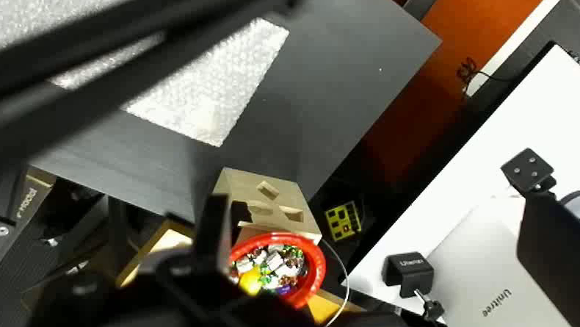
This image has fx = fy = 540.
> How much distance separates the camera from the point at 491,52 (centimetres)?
approximately 185.3 centimetres
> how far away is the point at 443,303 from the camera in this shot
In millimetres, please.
approximately 1243 millimetres
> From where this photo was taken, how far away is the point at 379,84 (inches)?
approximately 34.9 inches
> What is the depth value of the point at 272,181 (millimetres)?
approximately 920 millimetres
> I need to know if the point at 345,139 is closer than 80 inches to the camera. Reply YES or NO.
YES
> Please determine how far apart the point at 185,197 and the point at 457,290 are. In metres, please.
approximately 0.677 metres
